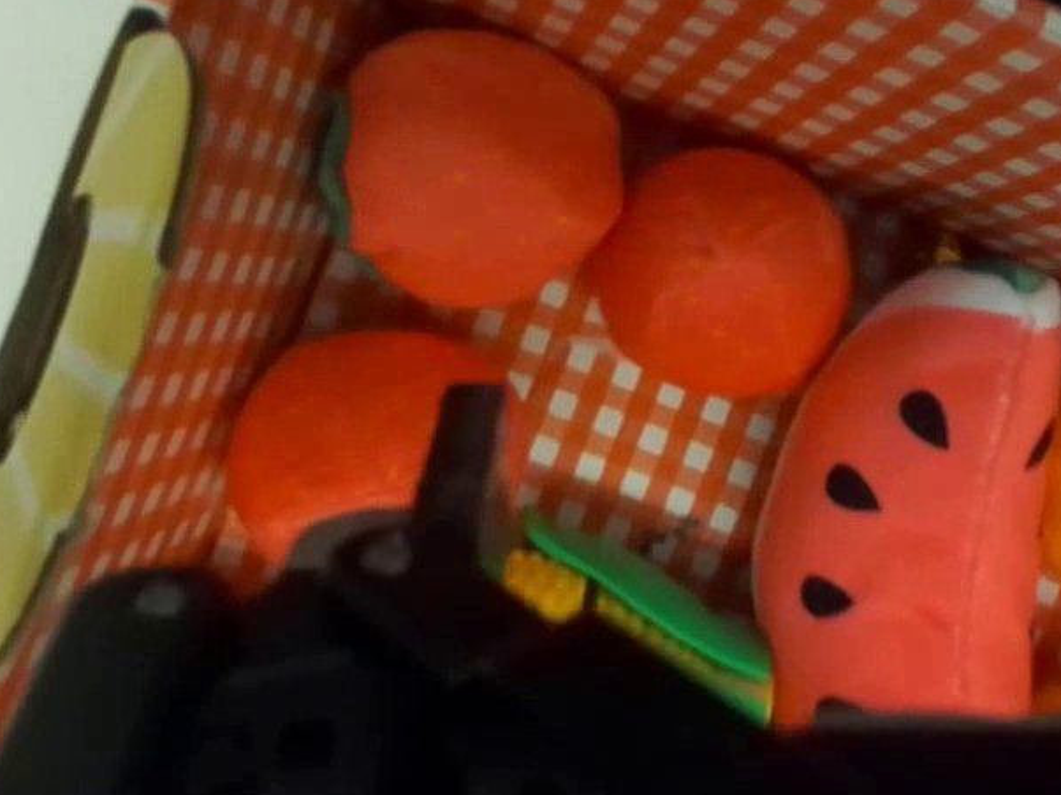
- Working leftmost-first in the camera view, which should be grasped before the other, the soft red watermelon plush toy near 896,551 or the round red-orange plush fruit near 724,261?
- The round red-orange plush fruit
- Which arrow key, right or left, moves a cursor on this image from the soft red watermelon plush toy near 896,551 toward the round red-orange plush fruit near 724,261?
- Left
